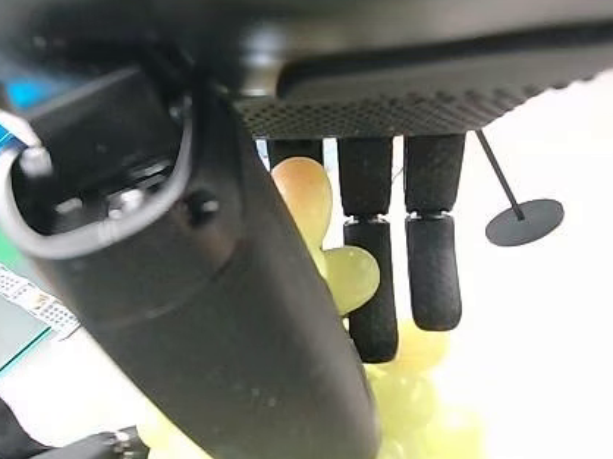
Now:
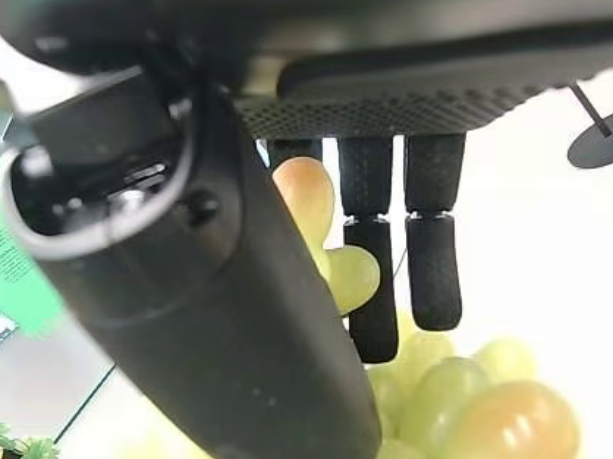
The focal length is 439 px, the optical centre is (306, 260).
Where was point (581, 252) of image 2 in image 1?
[486, 322]
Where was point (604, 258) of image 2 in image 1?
[505, 331]
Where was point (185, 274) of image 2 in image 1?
on the gripper
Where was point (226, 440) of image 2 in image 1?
on the gripper
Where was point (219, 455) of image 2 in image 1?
on the gripper
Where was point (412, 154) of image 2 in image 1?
on the gripper
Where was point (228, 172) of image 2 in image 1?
on the gripper
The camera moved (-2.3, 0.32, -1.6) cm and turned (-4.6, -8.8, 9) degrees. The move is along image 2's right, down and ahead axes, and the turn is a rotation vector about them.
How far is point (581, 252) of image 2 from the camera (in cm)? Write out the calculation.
Match in image 1: (486, 322)
Lens distortion: small
Without the rotation = (486, 322) rotated by (4.6, 8.8, -9) degrees = (575, 253)
Shift in x = 575 − 581 = -6 px, too small to triangulate
Depth ≈ 111.5 cm
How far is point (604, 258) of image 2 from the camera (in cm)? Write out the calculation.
Match in image 1: (505, 331)
Lens distortion: small
Without the rotation = (505, 331) rotated by (4.6, 8.8, -9) degrees = (598, 260)
Shift in x = 598 − 604 = -6 px, too small to triangulate
Depth ≈ 104.8 cm
